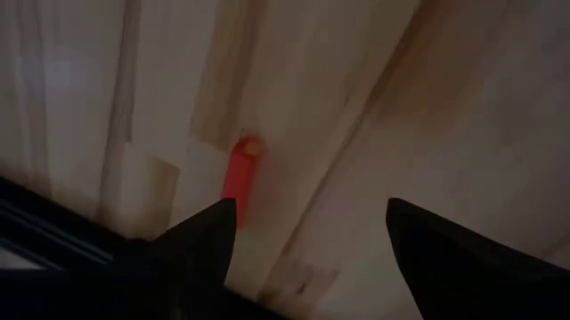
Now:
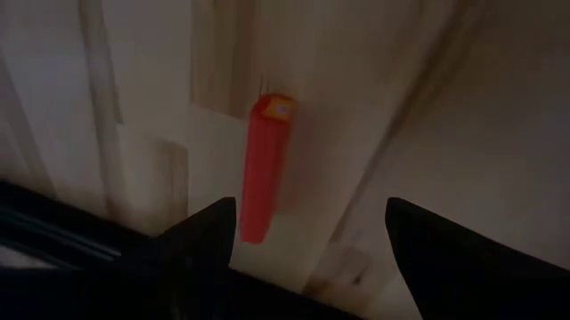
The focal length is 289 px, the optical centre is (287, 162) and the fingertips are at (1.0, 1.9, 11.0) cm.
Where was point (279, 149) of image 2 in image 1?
[250, 177]
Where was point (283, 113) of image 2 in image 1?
[256, 151]
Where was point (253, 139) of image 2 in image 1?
[232, 168]
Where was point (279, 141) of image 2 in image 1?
[250, 171]
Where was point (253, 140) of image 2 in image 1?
[232, 168]
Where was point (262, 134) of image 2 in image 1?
[238, 166]
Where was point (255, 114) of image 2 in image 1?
[235, 151]
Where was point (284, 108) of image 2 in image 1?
[257, 148]
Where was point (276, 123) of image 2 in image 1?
[250, 158]
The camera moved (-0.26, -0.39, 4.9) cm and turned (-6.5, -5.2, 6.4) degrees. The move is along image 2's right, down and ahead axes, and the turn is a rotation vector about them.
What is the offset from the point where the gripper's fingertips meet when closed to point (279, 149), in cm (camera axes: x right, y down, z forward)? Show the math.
Same point in image 1: (250, 177)
Lens distortion: small
Without the rotation = (250, 177) rotated by (6.5, 5.2, -6.4) degrees = (276, 147)
Shift in x = 276 - 279 = -3 px, too small to triangulate
Depth ≈ 11.7 cm
Right of the camera = (x - centre x) · depth / focal length = (279 - 287) · 11.7 / 289 = -0.3 cm
Down from the camera = (y - centre y) · depth / focal length = (149 - 162) · 11.7 / 289 = -0.5 cm
From the fingertips = (right, down, depth) - fingertips = (-0.3, -0.5, 11.7) - (1.0, 1.9, 11.0) = (-1.3, -2.4, 0.7) cm
Between the fingers? no
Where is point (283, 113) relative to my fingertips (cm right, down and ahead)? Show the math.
Same point in image 1: (256, 151)
Lens distortion: small
Without the rotation = (256, 151) rotated by (6.5, 5.2, -6.4) degrees = (279, 120)
Shift in y = 120 - 113 = 7 px, too small to triangulate
Depth ≈ 11.2 cm
Right of the camera = (x - centre x) · depth / focal length = (283 - 287) · 11.2 / 289 = -0.2 cm
Down from the camera = (y - centre y) · depth / focal length = (113 - 162) · 11.2 / 289 = -1.9 cm
From the fingertips = (right, down, depth) - fingertips = (-0.2, -1.9, 11.2) - (1.0, 1.9, 11.0) = (-1.2, -3.8, 0.2) cm
Between the fingers? no
